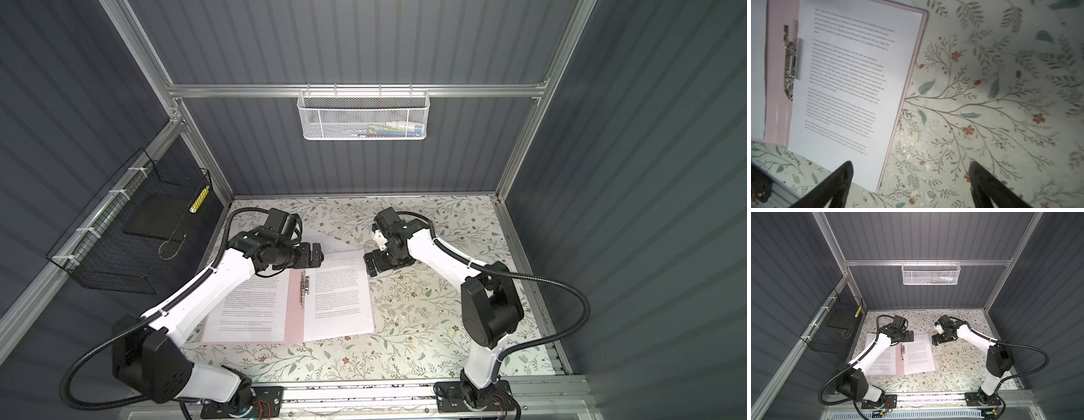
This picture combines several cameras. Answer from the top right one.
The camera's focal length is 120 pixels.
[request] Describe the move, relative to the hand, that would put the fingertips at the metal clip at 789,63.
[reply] Left 9 inches / up 2 inches / forward 7 inches
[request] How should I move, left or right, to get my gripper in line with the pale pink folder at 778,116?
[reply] Left
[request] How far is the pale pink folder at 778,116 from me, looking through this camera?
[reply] 10 inches
